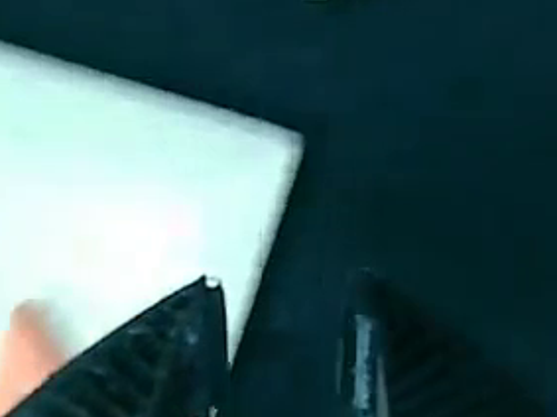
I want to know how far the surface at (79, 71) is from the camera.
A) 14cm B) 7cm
A) 14cm
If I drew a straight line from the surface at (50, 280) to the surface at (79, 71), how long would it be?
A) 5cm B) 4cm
B) 4cm
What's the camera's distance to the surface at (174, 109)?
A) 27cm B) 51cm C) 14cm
C) 14cm
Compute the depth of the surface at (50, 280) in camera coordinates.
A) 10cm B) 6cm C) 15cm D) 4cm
C) 15cm
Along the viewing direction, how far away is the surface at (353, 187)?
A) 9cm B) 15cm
B) 15cm
